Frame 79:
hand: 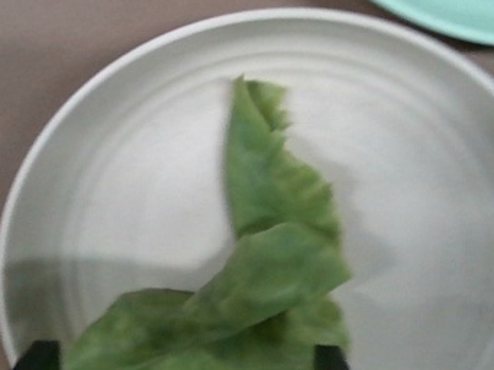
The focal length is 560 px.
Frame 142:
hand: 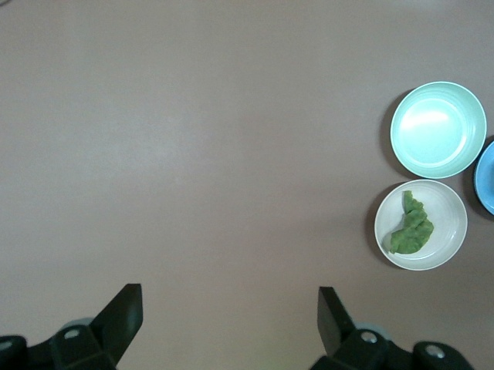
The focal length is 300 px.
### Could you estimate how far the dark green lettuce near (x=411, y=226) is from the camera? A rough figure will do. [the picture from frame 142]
about 25 inches

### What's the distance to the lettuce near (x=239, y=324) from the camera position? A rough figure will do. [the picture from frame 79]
about 7 inches

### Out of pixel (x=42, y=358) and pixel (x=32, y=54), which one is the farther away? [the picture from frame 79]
pixel (x=32, y=54)

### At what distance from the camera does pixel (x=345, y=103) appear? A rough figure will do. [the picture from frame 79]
about 7 inches

